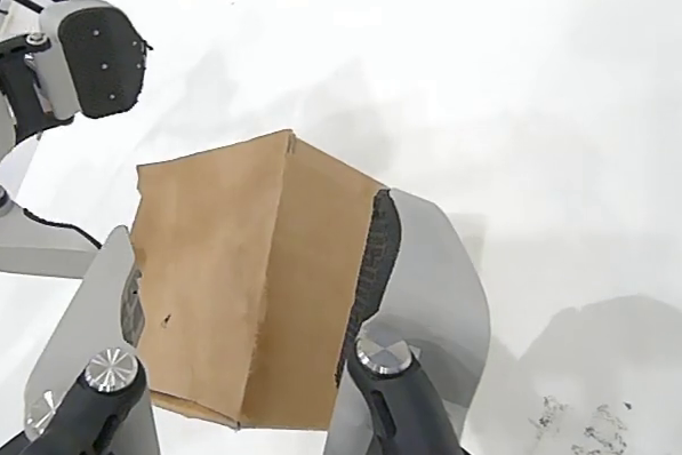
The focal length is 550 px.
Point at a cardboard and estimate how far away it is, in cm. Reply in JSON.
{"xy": [247, 238], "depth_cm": 14.2}
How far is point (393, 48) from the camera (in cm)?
24.2
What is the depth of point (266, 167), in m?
0.144
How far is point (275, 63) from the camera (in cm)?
30.8
